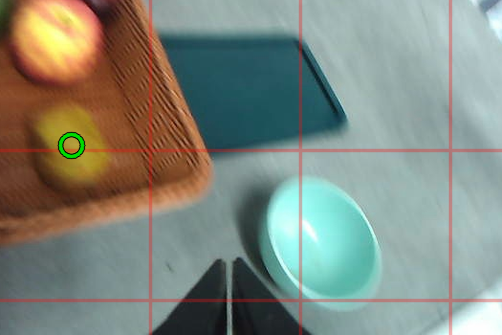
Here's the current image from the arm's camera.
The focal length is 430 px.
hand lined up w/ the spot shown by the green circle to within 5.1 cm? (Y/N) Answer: N
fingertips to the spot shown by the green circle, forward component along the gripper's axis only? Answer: ~20.9 cm
